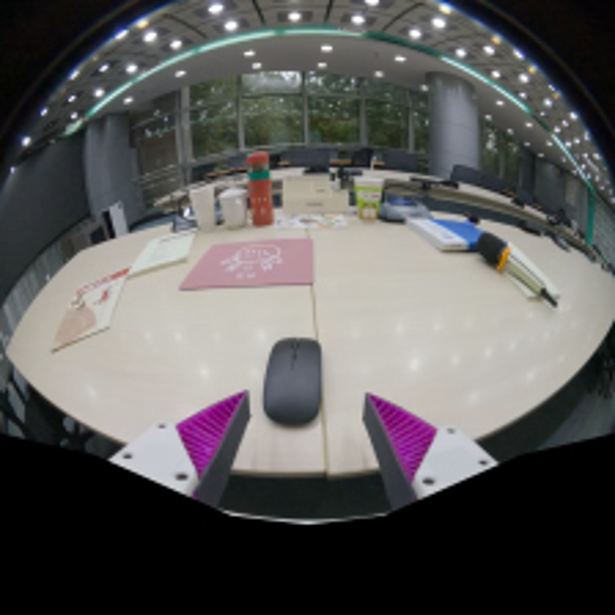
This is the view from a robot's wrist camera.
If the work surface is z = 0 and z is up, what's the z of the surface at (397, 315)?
roughly 0.0 inches

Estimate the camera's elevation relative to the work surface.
roughly 8.7 inches

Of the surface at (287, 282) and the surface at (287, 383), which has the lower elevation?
the surface at (287, 282)

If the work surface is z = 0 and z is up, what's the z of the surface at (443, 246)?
roughly 0.6 inches

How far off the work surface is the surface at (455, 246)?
roughly 0.7 inches

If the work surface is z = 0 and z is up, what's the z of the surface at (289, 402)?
roughly 1.0 inches

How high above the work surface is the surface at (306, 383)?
roughly 1.1 inches

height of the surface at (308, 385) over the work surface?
roughly 1.0 inches

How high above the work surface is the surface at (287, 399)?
roughly 1.0 inches

